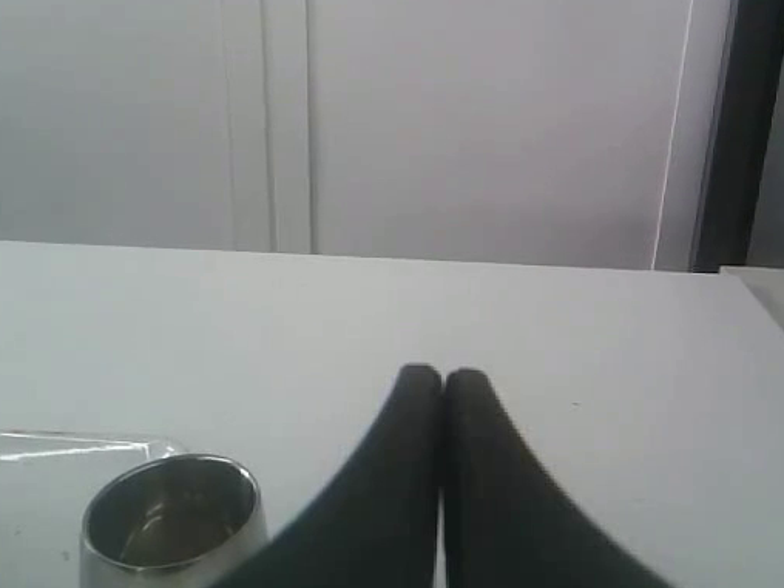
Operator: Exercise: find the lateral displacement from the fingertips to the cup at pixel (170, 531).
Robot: Should be 11.6cm left.
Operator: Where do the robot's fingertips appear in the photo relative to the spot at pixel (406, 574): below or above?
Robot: The robot's fingertips appear above the spot at pixel (406, 574) in the photo.
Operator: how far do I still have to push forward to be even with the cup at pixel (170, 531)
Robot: Still 16.5cm.
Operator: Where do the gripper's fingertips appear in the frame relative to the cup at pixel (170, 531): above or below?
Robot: The gripper's fingertips appear above the cup at pixel (170, 531) in the frame.
